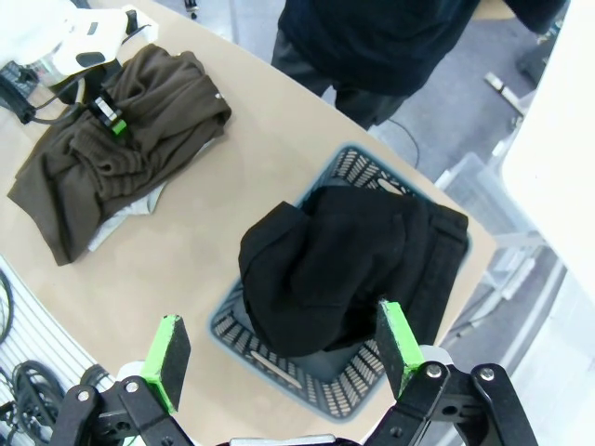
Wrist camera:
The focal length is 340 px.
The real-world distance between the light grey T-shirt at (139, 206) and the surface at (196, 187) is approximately 9.6 cm.
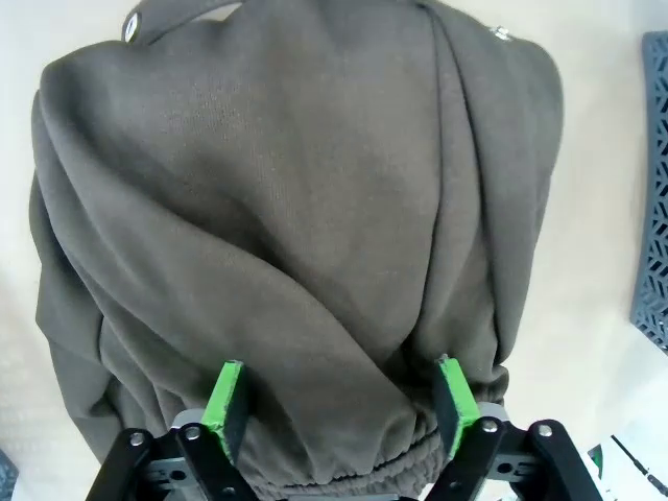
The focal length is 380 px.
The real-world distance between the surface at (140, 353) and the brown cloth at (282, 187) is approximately 8.2 cm.
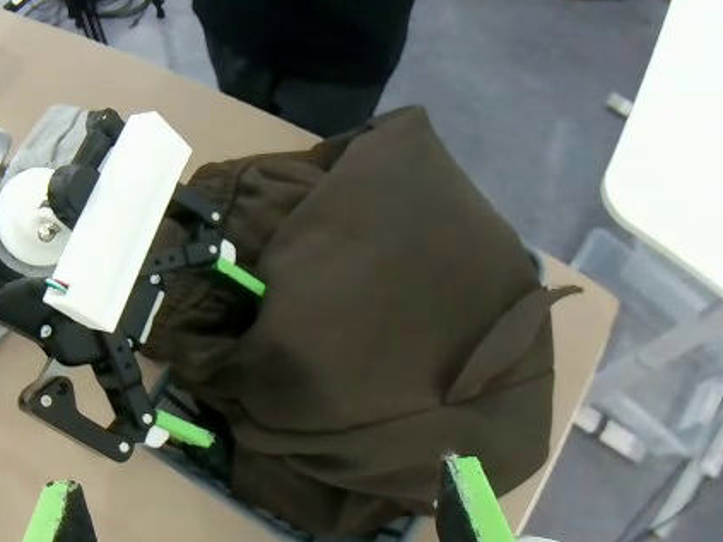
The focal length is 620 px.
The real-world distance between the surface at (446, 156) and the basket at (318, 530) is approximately 28.4 cm.
